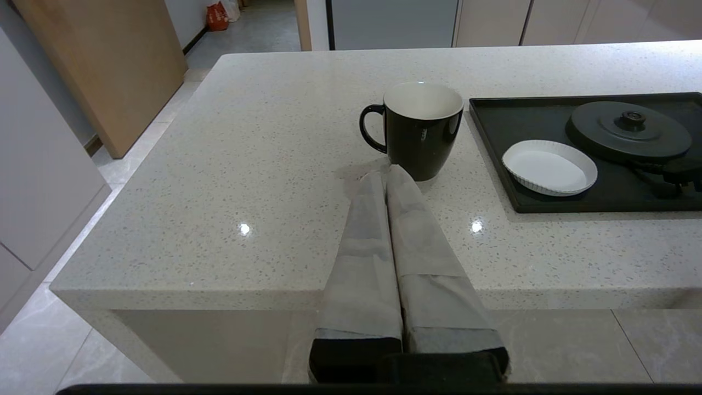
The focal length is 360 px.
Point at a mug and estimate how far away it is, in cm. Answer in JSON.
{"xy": [420, 108], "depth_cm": 45.3}
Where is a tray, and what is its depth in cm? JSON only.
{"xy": [515, 119], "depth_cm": 55.5}
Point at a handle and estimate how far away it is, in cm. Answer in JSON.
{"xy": [376, 107], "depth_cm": 42.5}
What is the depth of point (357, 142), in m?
0.53
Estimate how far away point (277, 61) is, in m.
0.77
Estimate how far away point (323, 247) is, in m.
0.38
